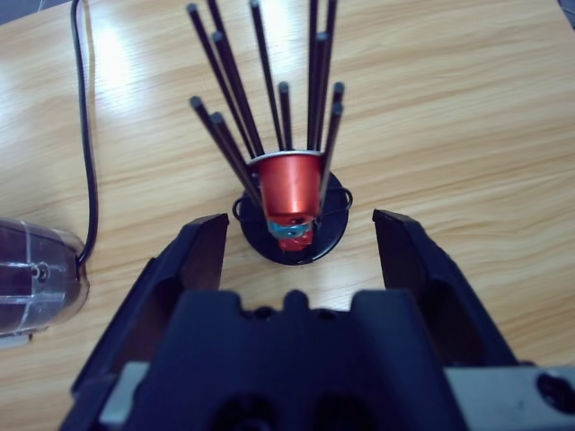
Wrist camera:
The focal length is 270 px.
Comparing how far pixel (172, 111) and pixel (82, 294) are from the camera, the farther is pixel (172, 111).
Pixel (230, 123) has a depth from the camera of 291mm.
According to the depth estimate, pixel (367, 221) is 269mm from the camera.
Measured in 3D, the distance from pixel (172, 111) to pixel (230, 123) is 67mm.
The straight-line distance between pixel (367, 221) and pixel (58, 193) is 328mm.
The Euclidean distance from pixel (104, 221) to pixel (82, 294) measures 74mm.
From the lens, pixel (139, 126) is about 294mm away.
